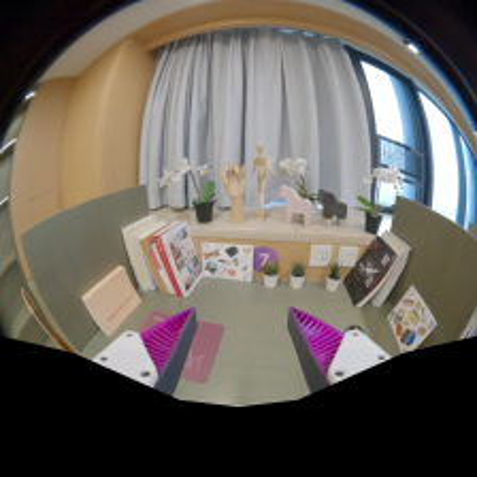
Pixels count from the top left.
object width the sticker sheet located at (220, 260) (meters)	0.145
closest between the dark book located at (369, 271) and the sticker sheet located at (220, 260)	dark book
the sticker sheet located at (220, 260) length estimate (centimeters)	20.6
